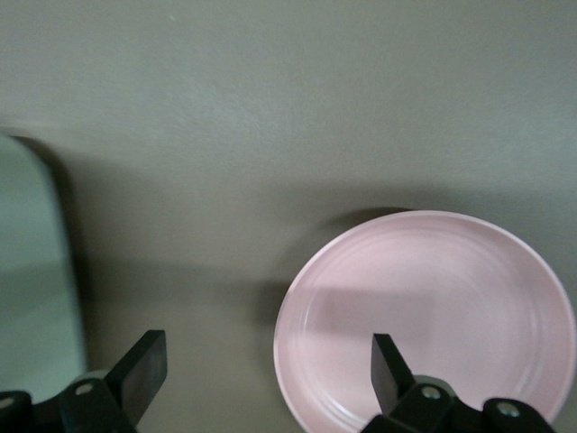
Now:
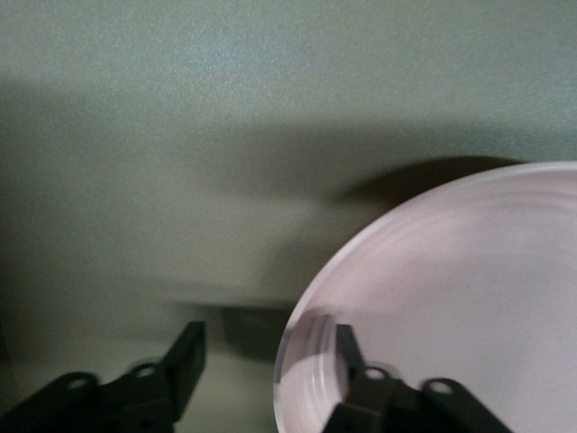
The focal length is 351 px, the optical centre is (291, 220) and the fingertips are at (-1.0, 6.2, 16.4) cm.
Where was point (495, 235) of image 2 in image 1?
[403, 252]
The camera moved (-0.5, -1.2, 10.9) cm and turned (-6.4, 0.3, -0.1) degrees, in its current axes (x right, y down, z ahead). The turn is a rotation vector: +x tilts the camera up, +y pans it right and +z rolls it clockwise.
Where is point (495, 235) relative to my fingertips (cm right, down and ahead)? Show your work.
Match in image 1: (403, 252)
Lens distortion: small
Corrected for the turn = (403, 252) rotated by (6.4, -0.3, 0.1) degrees = (401, 213)
Shift in x = 401 - 495 = -94 px
Pixels from centre = 401 - 291 = 110 px
Depth = (focal length × move right - pixels from centre × move ahead) / shift = (351 × (-0.5) - 110 × 10.9) / (-94) = (-175.5 - 1199) / (-94) = -1374.5 / (-94) = 14.6 cm
Right of the camera = (x - centre x) × depth / focal length = (495 - 291) × 14.6 / 351 = 8.5 cm
Down from the camera = (y - centre y) × depth / focal length = (235 - 220) × 14.6 / 351 = 0.6 cm
Offset = (right, down, depth) - fingertips = (8.5, 0.6, 14.6) - (-1.0, 6.2, 16.4) = (9.5, -5.6, -1.8) cm
Between the fingers? no
